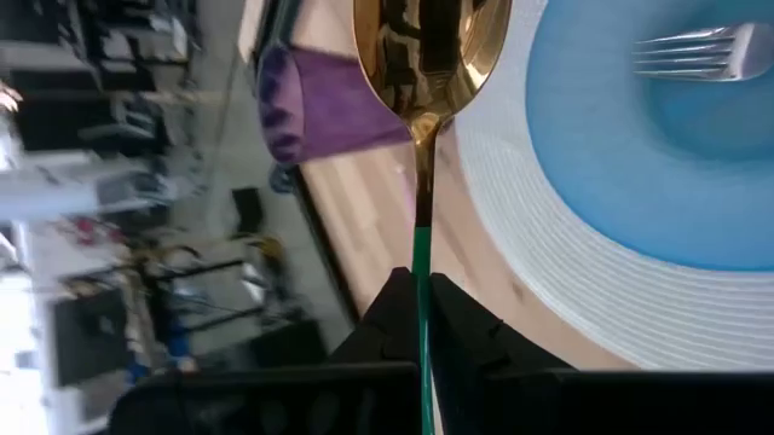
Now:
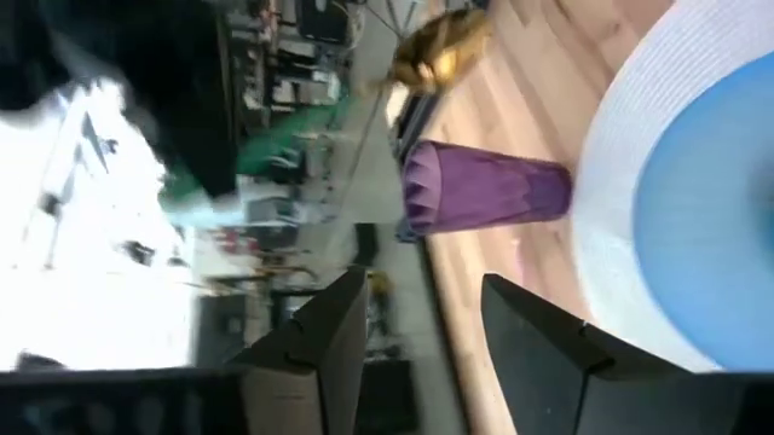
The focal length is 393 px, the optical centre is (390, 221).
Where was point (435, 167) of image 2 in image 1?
[296, 83]
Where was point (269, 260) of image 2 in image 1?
[138, 246]
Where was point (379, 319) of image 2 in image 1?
[275, 286]
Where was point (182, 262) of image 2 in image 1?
[20, 267]
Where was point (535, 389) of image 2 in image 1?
on the gripper
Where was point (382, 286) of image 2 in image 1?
[274, 253]
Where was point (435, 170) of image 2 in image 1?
[297, 88]
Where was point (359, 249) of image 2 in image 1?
[241, 216]
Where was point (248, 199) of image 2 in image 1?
[96, 178]
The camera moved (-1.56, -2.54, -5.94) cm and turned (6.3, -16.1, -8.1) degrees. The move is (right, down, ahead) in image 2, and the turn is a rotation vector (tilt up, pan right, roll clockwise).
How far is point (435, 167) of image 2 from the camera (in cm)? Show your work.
Same point in image 1: (296, 83)
Lens distortion: small
Without the rotation = (296, 83) rotated by (-6.3, 16.1, 8.1) degrees = (425, 129)
Disparity in y = 129 - 167 = -38 px
Pixels from centre = 129 - 221 = -92 px
Depth = (focal length * move down - pixels from centre * move ahead) / disparity = (393 * (-2.54) - (-92) * (-5.94)) / (-38) = (-998.22 - 546.48) / (-38) = -1544.7 / (-38) = 40.6 cm
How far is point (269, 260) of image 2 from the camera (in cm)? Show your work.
Same point in image 1: (138, 246)
Lens distortion: small
Without the rotation = (138, 246) rotated by (-6.3, 16.1, 8.1) degrees = (268, 260)
Disparity in x = 268 - 269 = -1 px, too small to triangulate
Estimated depth ≈ 525.6 cm
